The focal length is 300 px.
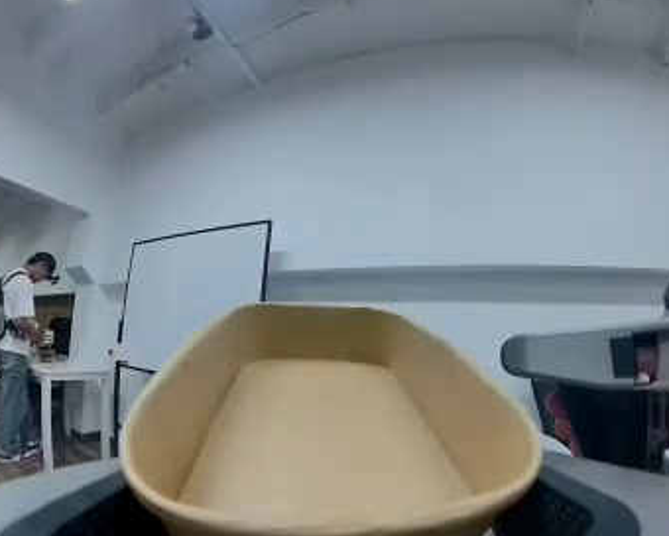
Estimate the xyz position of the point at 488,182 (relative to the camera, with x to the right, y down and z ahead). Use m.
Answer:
(0.807, -0.468, 1.462)

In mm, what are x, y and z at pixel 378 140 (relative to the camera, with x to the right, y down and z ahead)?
(264, -771, 1747)

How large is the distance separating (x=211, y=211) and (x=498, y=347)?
6.590 ft

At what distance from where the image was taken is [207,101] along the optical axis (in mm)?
2464

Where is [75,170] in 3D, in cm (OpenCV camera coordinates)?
(-236.6, -97.7, 221.8)

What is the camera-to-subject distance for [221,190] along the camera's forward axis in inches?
81.53

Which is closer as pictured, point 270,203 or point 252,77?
point 270,203

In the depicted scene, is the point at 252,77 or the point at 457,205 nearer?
the point at 457,205

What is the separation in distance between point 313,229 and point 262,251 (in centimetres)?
32.8

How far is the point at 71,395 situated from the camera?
2.12 m

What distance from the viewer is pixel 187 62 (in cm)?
193.9

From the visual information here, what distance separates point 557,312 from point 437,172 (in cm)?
96.9

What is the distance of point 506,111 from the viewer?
1.54m

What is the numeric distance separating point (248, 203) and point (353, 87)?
1073 millimetres

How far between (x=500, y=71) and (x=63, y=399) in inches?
175.93

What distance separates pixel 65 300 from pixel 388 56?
3.81m

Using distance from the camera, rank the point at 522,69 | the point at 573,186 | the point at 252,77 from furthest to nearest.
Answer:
the point at 252,77, the point at 522,69, the point at 573,186

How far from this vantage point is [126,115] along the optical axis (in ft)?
8.27

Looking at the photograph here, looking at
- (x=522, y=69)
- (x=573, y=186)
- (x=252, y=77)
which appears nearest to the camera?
(x=573, y=186)

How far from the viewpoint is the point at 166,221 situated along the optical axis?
86.84 inches

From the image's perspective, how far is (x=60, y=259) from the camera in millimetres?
2485

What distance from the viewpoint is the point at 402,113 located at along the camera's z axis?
175.0 centimetres
